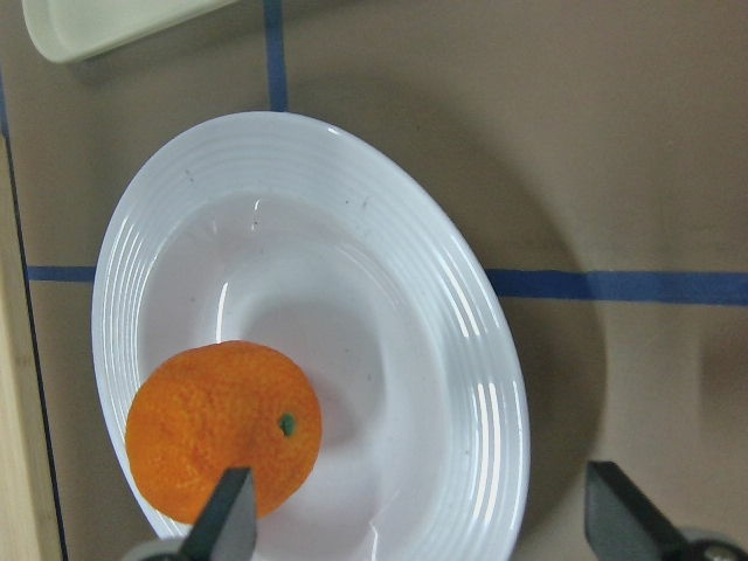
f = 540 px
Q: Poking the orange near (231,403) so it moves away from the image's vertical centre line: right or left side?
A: Right
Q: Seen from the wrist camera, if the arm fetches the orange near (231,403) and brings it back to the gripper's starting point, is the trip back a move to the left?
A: No
